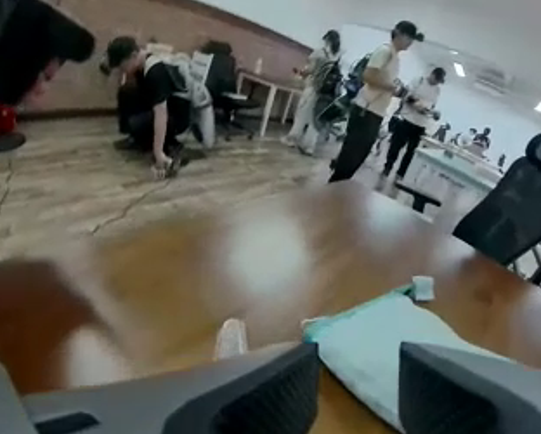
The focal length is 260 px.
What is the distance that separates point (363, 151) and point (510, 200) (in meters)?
1.615

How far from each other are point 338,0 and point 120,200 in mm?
4262

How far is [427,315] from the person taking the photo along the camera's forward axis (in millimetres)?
210

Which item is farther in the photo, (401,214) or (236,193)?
(236,193)

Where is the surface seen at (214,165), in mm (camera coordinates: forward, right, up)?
(2333, -497, 438)

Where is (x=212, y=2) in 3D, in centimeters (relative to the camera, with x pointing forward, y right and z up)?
(261.3, -82.9, 241.2)

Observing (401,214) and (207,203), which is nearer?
(401,214)

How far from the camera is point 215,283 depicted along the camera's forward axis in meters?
0.249

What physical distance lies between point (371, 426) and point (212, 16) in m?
3.668

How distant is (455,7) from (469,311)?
14.035ft

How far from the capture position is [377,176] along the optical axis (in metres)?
3.203

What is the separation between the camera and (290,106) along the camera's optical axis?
4373 mm

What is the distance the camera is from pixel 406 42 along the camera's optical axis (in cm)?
176.2

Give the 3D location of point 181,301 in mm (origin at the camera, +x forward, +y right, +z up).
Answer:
(224, -78, -70)

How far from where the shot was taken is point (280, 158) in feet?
9.479

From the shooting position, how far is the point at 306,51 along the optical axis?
373.5 centimetres

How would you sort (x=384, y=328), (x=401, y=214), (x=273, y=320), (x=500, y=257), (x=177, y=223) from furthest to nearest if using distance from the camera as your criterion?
(x=500, y=257) > (x=401, y=214) > (x=177, y=223) > (x=273, y=320) > (x=384, y=328)

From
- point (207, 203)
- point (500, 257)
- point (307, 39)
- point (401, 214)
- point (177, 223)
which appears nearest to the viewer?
point (177, 223)

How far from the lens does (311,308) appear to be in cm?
24.2

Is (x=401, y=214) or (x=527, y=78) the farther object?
(x=527, y=78)

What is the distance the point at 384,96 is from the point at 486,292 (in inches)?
82.30

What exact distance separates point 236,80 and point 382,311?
351.3 centimetres

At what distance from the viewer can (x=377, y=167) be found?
358.9 cm
